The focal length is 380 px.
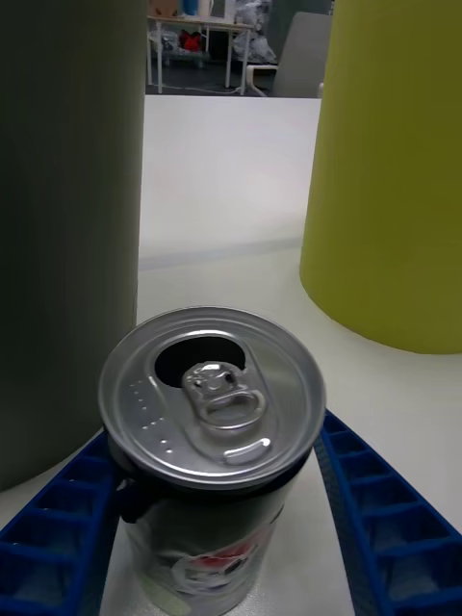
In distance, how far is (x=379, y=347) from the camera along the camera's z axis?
0.843 feet

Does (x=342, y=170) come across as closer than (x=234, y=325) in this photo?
No

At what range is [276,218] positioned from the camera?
400mm

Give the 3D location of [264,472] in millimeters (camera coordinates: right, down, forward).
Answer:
(8, 36, 84)

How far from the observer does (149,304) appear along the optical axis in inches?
10.67

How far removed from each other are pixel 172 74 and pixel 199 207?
4.36 m

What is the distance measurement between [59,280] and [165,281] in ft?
0.58

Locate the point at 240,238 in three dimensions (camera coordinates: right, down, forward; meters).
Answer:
(0.010, -0.068, 0.359)

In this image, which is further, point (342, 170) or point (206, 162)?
point (206, 162)

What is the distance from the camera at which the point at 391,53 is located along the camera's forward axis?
0.17m

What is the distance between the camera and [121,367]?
0.332 ft

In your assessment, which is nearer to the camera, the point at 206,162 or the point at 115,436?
the point at 115,436

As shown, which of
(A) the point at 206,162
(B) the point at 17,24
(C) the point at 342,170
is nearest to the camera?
(B) the point at 17,24

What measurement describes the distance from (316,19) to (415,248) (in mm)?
3175

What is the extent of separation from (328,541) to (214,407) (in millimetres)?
110

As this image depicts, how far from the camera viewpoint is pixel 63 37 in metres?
0.09

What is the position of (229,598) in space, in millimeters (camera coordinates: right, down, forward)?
(0, 96, 125)

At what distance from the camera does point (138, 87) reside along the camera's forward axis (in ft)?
0.40

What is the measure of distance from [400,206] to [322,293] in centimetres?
9.0

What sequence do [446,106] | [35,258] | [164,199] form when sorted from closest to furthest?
[35,258] < [446,106] < [164,199]

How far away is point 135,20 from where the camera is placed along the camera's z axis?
10.8cm

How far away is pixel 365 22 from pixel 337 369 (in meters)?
0.18

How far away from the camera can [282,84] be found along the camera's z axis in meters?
2.90
